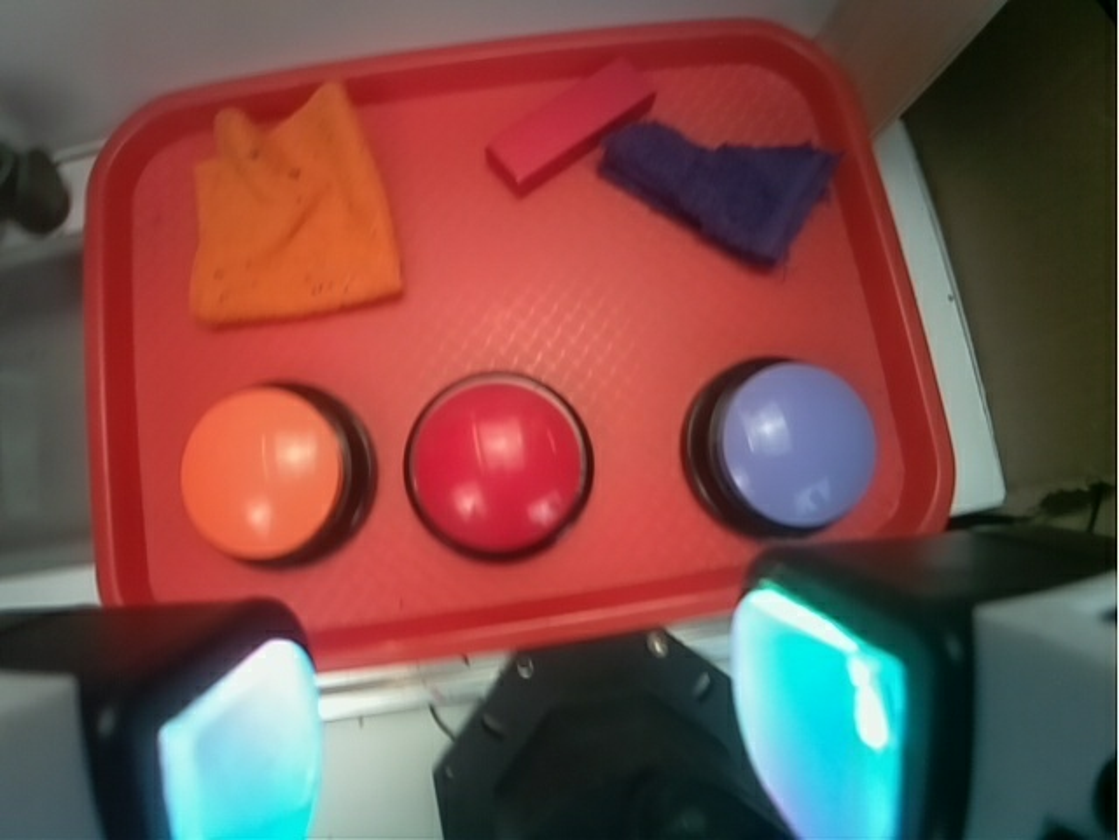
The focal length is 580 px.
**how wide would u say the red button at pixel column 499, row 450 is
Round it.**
Around 3 inches.

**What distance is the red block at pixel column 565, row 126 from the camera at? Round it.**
Around 11 inches.

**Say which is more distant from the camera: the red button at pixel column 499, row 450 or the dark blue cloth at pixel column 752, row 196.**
The dark blue cloth.

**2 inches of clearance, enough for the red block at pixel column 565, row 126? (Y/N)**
Y.

